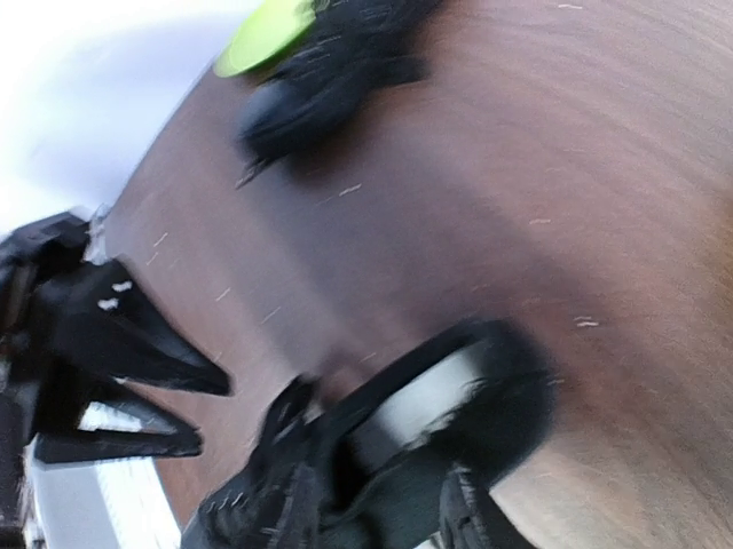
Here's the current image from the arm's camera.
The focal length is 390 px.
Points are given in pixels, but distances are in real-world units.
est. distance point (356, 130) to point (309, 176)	46 mm
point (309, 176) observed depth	267 mm
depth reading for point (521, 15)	214 mm
